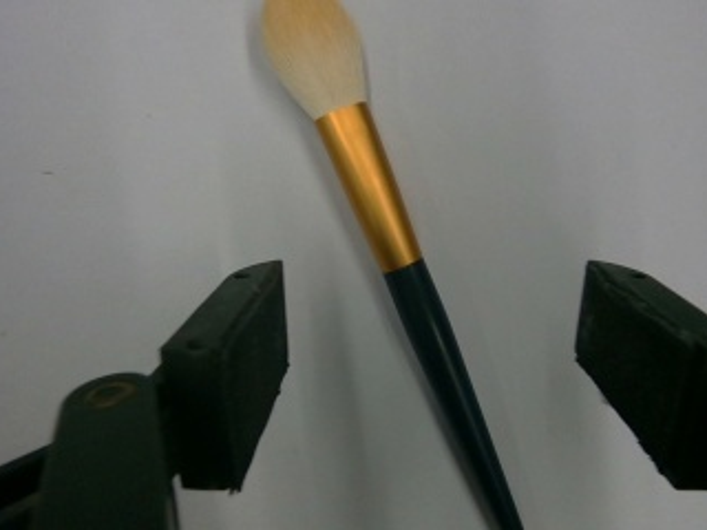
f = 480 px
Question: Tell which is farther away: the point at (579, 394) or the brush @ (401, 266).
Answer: the point at (579, 394)

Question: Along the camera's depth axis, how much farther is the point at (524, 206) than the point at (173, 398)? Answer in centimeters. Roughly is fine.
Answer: 8 cm

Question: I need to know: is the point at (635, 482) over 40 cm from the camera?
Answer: no

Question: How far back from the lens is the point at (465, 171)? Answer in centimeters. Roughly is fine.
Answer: 14 cm

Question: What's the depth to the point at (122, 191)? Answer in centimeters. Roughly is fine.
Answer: 13 cm

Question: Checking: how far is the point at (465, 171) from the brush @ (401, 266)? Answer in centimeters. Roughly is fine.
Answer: 4 cm

